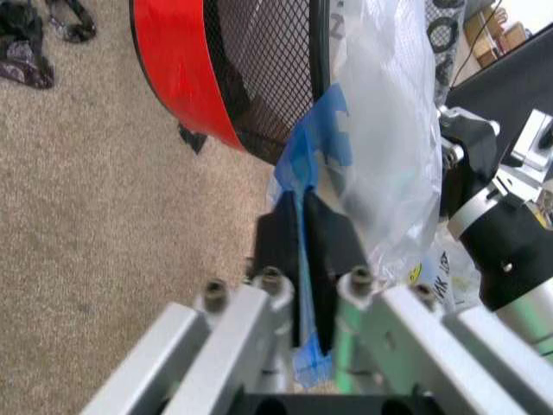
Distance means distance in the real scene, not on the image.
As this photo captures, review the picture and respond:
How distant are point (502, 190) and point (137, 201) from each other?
0.442m

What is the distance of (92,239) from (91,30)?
9.38 inches

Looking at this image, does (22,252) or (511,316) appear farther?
(22,252)

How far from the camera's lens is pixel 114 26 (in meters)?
0.439

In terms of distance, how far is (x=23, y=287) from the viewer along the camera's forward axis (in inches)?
12.82

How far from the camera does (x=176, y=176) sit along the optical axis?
46.5 cm

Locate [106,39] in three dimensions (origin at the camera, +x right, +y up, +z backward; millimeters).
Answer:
(-261, 199, -429)

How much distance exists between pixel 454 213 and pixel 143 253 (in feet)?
1.306

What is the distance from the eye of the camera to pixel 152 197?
43.5cm

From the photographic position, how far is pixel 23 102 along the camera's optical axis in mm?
351

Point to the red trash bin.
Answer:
[186,73]

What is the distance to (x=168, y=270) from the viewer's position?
17.10 inches

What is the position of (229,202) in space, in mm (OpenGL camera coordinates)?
(-86, 12, -523)

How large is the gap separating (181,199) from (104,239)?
11.9cm

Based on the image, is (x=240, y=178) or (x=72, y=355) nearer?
(x=72, y=355)

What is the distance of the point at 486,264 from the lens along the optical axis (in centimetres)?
24.6

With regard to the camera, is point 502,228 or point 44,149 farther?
point 44,149

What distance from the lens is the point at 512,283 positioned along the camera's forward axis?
0.752 ft
